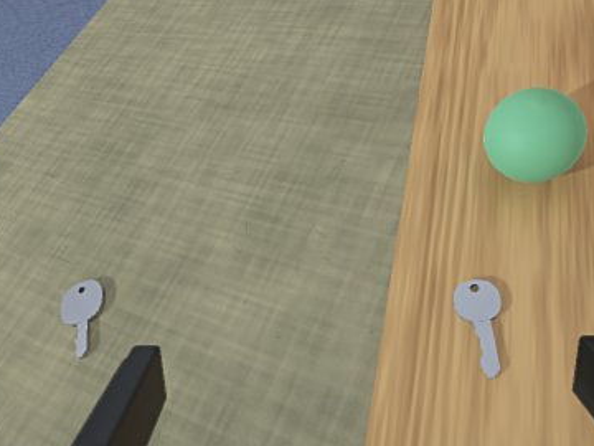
Estimate, in the real 3D scene, the distance from the key seen at (480, 317) to the ball seen at (535, 134).
Around 80 mm, point to point.
Estimate, in the real 3D scene, the distance from the spot at pixel (157, 331) to the spot at pixel (556, 237).
Around 195 mm, point to point.
Estimate, in the real 3D scene, the distance from the spot at pixel (22, 174) to the spot at pixel (271, 294).
Around 217 mm, point to point.
